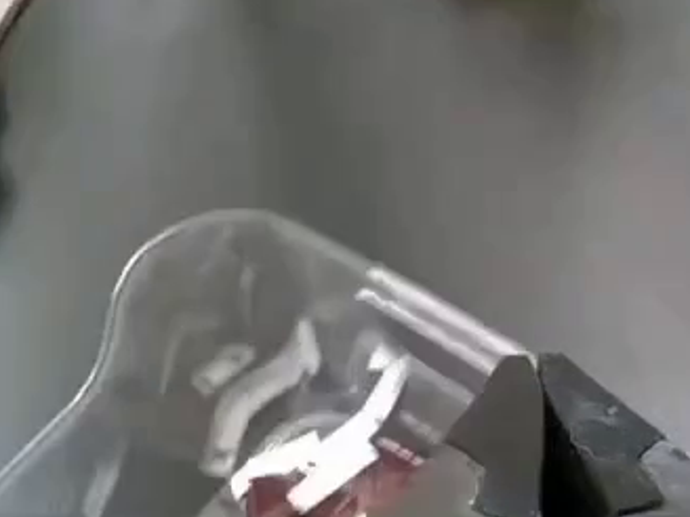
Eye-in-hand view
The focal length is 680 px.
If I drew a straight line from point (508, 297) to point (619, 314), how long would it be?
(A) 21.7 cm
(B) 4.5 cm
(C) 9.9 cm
B
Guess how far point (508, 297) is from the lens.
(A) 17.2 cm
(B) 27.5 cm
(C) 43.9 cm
B
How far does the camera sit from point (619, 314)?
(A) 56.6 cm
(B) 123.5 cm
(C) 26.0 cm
C
